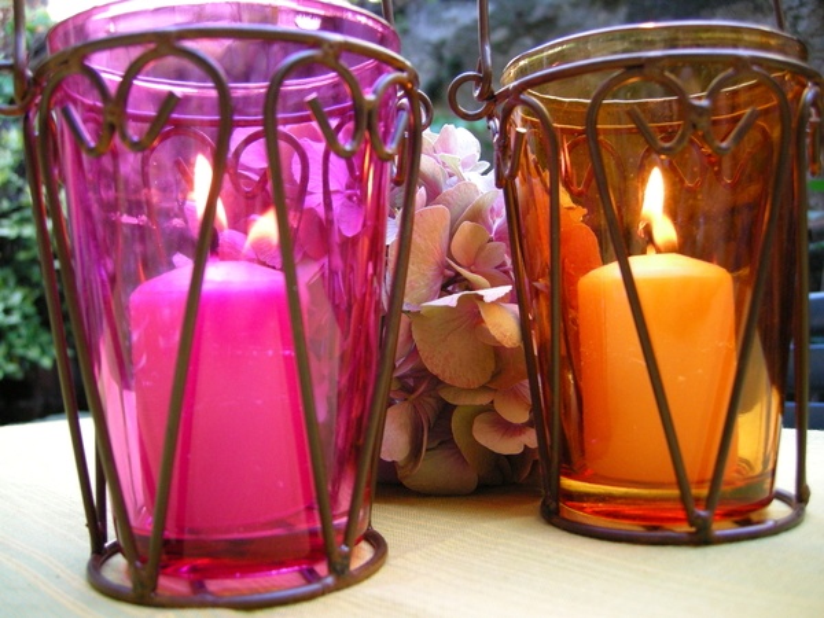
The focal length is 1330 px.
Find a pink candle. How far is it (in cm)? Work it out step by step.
Location: (223, 398)
Endpoints: (206, 267), (245, 530)
Apparent size = sqrt((245 - 206)^2 + (530 - 267)^2) = 266 px
Real size: about 6.5 cm
Distance = focal length * real size / apparent size = 1330 * 6.5 / 266 = 32.5 cm
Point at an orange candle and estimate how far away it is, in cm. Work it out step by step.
Location: (677, 355)
Endpoints: (644, 484), (661, 184)
Apparent size = sqrt((661 - 644)^2 + (484 - 184)^2) = 300 px
Real size: about 8.2 cm
Distance = focal length * real size / apparent size = 1330 * 8.2 / 300 = 36.4 cm
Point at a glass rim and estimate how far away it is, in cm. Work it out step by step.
Location: (653, 44)
Endpoints: (504, 66), (798, 39)
Apparent size = sqrt((798 - 504)^2 + (66 - 39)^2) = 295 px
Real size: about 8.1 cm
Distance = focal length * real size / apparent size = 1330 * 8.1 / 295 = 36.5 cm
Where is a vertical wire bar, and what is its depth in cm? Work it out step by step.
Location: (188, 312)
Endpoints: (151, 588), (217, 69)
Apparent size = sqrt((217 - 151)^2 + (588 - 69)^2) = 523 px
Real size: about 12.1 cm
Distance = focal length * real size / apparent size = 1330 * 12.1 / 523 = 30.8 cm
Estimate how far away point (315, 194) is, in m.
0.346
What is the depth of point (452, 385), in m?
0.421
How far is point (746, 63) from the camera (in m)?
0.341
